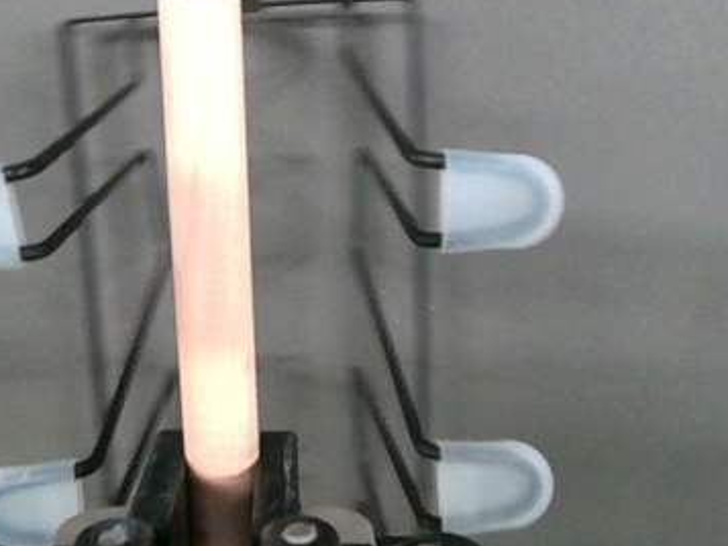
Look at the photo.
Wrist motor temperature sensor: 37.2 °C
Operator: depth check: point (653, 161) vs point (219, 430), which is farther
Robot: Point (653, 161).
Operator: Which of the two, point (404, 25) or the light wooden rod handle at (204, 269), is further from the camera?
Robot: Point (404, 25).
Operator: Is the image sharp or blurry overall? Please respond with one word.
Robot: Blurry
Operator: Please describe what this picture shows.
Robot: The picture shows a black wire rack with translucent, rounded tips on its prongs against a grey surface, with a pale, elongated bar in the foreground extending from a dark gripper.
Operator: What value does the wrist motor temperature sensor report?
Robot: The wrist motor temperature sensor reports 37.2 °C.
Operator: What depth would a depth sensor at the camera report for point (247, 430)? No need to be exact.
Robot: 15 cm.
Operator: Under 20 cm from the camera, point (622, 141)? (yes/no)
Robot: No.
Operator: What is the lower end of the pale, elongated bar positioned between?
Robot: The lower end of the bar is between the dark jaws of the gripper.
